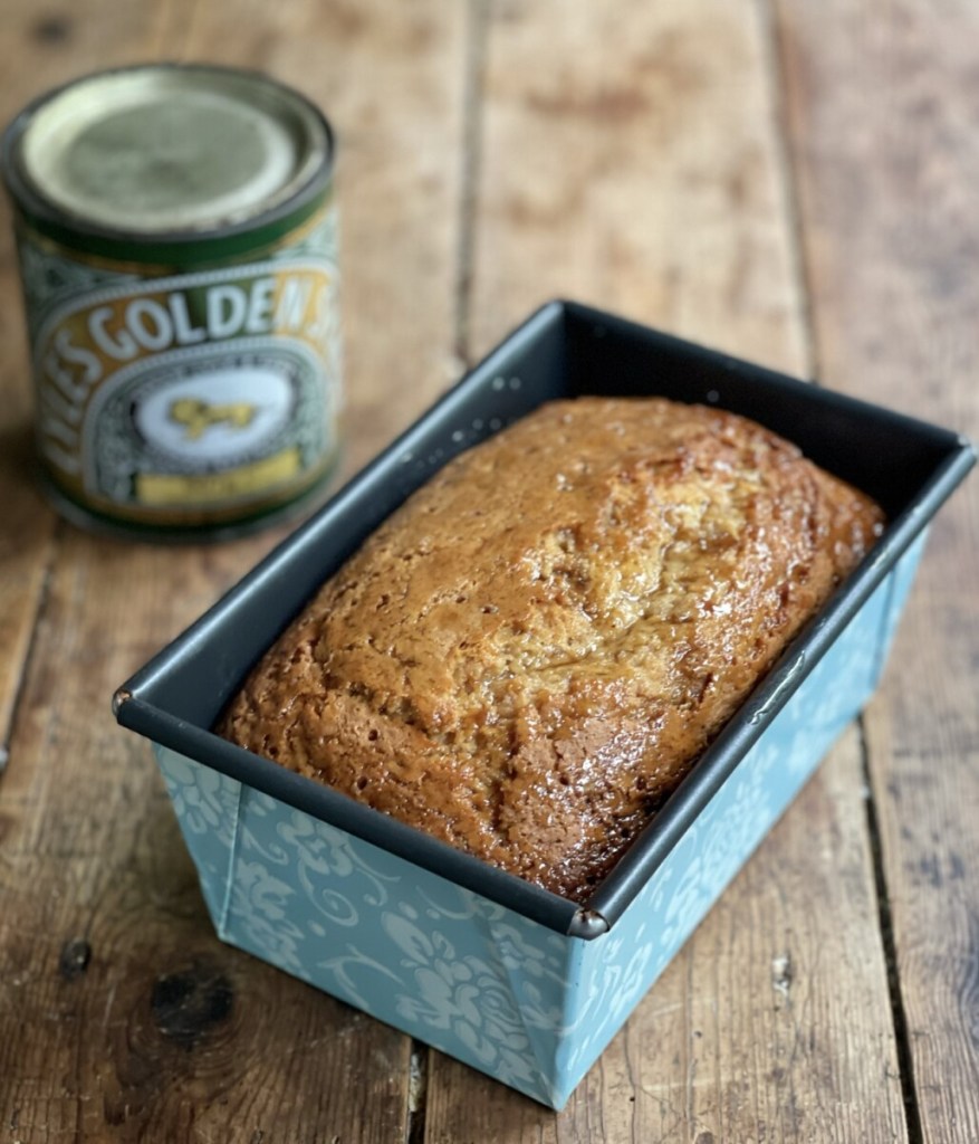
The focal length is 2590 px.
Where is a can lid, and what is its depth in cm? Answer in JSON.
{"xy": [172, 149], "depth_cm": 64.7}
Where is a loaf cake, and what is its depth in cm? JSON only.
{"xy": [556, 627], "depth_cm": 54.9}
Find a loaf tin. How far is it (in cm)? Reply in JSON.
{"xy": [444, 899], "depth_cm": 50.7}
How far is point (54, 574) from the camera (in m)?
0.678
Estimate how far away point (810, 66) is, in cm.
87.2
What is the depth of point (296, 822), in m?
0.518
